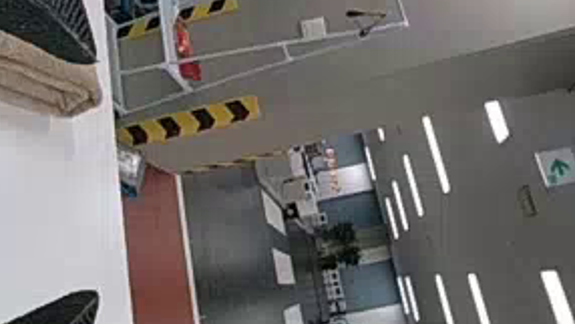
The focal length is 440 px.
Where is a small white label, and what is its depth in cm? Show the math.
Pixel: (557, 162)
Edge pixels: (556, 149), (563, 184)
Size in pixels = sqrt((563 - 556)^2 + (184 - 149)^2) = 36 px
Physical size ≈ 23.4 cm
Depth = focal length * physical size / size in pixels = 440 * 23.4 / 36 = 286.0 cm
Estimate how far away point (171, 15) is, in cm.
222.2
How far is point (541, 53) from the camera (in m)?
2.234
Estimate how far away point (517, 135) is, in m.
3.719
